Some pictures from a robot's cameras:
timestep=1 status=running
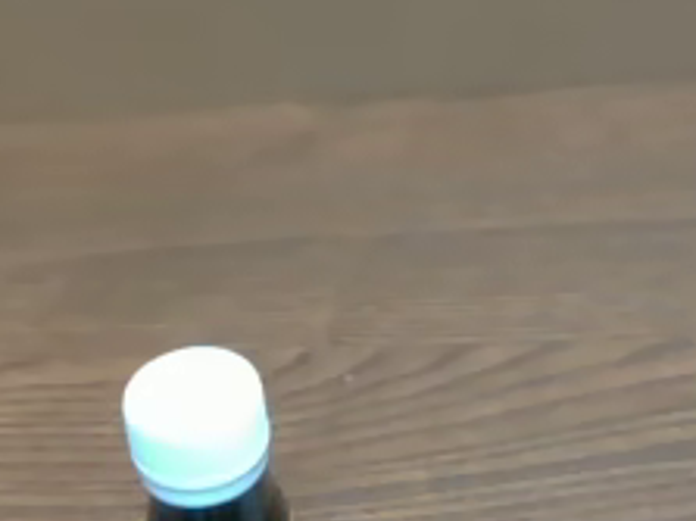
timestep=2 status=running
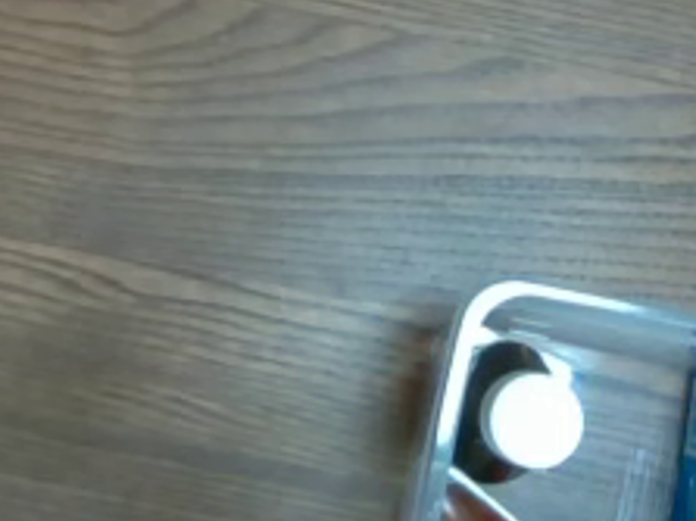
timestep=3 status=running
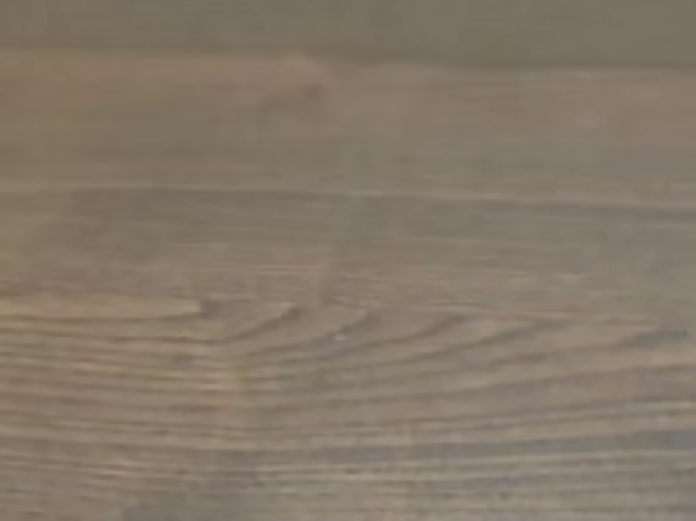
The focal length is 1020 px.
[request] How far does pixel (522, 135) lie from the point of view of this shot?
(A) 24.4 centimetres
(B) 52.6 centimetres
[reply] B
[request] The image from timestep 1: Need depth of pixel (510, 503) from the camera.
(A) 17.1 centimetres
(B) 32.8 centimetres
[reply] B
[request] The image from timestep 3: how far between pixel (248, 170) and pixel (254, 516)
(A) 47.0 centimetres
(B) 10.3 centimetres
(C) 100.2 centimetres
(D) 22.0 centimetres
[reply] D
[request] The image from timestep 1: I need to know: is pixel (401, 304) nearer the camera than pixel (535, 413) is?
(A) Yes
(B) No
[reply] B
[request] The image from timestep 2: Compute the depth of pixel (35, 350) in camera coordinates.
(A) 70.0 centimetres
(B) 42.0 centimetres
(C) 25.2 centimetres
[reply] B
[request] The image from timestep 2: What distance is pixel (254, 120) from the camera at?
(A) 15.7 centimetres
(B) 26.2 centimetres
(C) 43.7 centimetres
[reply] C
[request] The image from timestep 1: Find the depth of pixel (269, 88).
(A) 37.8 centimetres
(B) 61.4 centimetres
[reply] B
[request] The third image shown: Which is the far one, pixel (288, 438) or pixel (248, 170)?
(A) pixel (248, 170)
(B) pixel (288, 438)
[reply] A
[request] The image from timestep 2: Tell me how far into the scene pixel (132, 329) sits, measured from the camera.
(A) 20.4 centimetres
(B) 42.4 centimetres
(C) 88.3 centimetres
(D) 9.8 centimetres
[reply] B
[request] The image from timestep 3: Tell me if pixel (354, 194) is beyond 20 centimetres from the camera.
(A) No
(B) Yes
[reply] B
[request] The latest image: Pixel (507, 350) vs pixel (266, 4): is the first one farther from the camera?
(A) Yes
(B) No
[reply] B
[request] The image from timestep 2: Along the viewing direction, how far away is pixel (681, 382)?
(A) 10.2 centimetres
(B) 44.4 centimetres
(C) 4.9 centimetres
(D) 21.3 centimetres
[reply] B
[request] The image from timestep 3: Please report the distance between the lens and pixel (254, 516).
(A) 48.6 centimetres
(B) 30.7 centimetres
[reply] B
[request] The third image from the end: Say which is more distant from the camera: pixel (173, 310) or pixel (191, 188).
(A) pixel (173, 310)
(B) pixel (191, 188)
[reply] B
